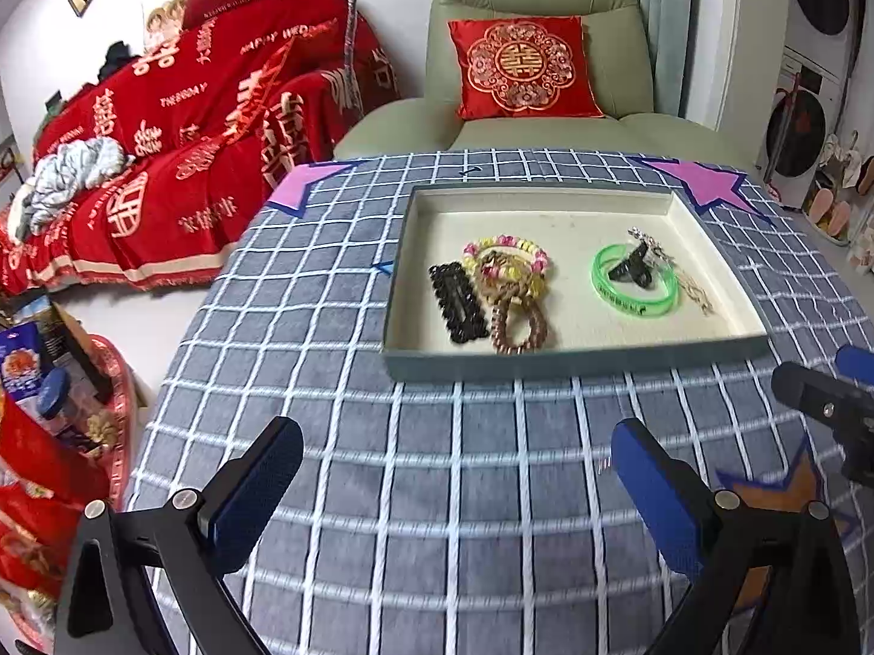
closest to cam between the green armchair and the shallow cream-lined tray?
The shallow cream-lined tray
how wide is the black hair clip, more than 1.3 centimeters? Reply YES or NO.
YES
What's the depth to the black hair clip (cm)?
28.1 centimeters
